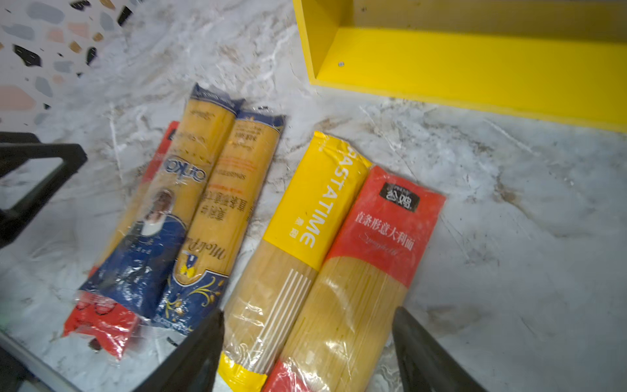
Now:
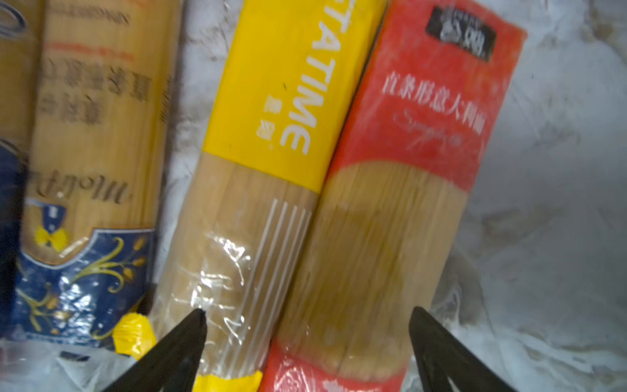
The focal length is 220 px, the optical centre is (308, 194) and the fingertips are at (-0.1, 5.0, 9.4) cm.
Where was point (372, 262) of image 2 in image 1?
[340, 316]
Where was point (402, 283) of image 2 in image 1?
[356, 334]
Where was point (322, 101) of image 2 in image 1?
[323, 222]
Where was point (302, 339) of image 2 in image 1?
[294, 358]
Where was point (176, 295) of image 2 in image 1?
[233, 313]
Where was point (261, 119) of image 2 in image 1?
[293, 227]
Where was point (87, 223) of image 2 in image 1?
[203, 266]
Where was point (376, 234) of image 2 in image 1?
[344, 299]
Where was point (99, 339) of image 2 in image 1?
[190, 331]
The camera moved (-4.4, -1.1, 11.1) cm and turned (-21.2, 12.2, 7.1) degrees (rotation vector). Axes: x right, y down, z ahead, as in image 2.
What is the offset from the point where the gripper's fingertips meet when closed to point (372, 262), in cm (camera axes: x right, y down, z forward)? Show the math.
Same point in image 1: (340, 316)
Lens distortion: small
Without the rotation = (340, 316) rotated by (21.2, -12.2, -7.1) degrees = (300, 222)
Parallax in x = 300 − 372 = -72 px
Pixels from centre = 300 − 308 = -8 px
Depth = (focal length × move right − pixels from centre × move ahead) ÷ parallax = (220 × (-4.4) − (-8) × 11.1) ÷ (-72) = (-968 − (-88.8)) ÷ (-72) = -879.2 ÷ (-72) = 12.2 cm
Right of the camera ≈ 3.5 cm
Down from the camera ≈ 3.5 cm
Offset = (right, down, depth) − fingertips = (3.5, 3.5, 12.2) − (-0.1, 5.0, 9.4) = (3.6, -1.5, 2.8) cm
Between the fingers? no
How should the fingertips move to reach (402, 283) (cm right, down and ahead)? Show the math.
Same point in image 1: (356, 334)
Lens distortion: small
Without the rotation = (356, 334) rotated by (21.2, -12.2, -7.1) degrees = (314, 233)
Parallax in x = 314 − 402 = -88 px
Pixels from centre = 314 − 308 = 6 px
Depth = (focal length × move right − pixels from centre × move ahead) ÷ parallax = (220 × (-4.4) − 6 × 11.1) ÷ (-88) = (-968 − 66.6) ÷ (-88) = -1034.6 ÷ (-88) = 11.8 cm
Right of the camera ≈ 5.0 cm
Down from the camera ≈ 4.4 cm
Offset = (right, down, depth) − fingertips = (5.0, 4.4, 11.8) − (-0.1, 5.0, 9.4) = (5.1, -0.6, 2.4) cm
Between the fingers? no
